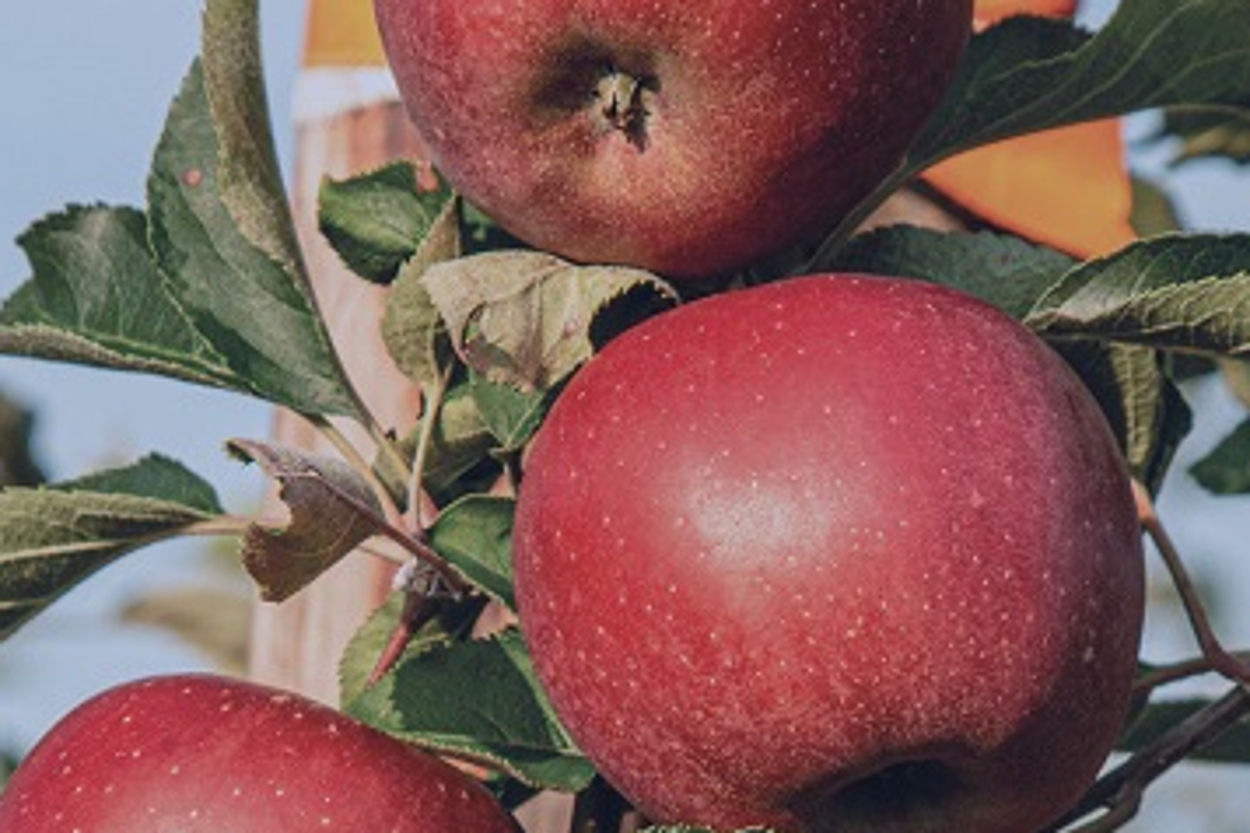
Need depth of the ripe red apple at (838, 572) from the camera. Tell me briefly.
The range from the camera to the ripe red apple at (838, 572) is 507 mm.
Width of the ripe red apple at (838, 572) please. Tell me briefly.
Width-wise, the ripe red apple at (838, 572) comes in at 78 mm.
